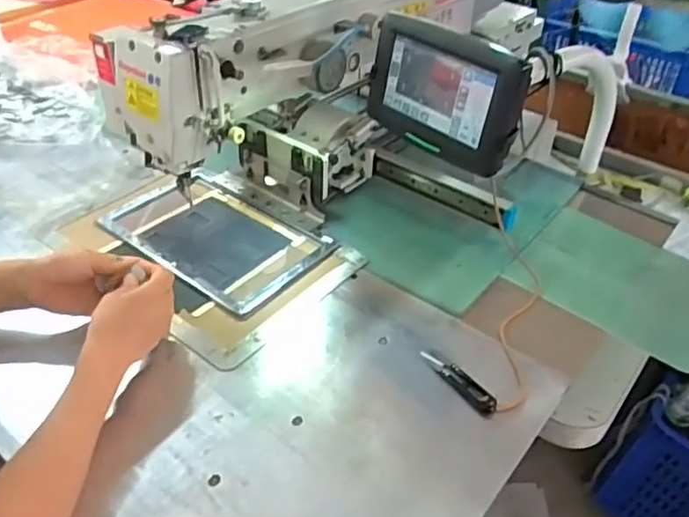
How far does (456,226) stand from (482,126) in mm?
251

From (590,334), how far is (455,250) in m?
0.221

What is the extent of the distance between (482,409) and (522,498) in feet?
3.332

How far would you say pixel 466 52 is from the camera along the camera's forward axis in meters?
0.711

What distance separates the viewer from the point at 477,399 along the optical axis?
66.5 cm

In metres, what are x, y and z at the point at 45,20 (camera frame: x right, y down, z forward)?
(-0.893, -0.709, 1.851)

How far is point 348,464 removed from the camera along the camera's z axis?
0.608 m

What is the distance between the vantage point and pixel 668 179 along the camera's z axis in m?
1.381

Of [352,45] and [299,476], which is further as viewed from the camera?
[352,45]

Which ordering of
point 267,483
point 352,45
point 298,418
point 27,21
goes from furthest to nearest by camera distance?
1. point 27,21
2. point 352,45
3. point 298,418
4. point 267,483

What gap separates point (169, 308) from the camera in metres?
0.682

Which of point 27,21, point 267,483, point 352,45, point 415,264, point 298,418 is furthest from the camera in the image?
point 27,21

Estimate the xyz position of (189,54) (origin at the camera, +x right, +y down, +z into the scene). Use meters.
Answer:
(-0.185, -0.244, 0.741)

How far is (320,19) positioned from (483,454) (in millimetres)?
639

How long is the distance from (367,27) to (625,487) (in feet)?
3.860

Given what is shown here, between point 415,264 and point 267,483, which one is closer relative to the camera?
point 267,483

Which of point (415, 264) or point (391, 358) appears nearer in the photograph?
point (391, 358)

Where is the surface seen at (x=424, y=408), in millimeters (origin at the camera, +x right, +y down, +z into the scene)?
(84, 158, 660)

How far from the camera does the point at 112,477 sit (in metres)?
0.576

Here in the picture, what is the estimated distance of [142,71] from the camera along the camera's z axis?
2.500 feet

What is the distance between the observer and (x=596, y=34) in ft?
6.741

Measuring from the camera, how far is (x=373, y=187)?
3.312 feet

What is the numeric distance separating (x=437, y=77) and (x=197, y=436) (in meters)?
0.492
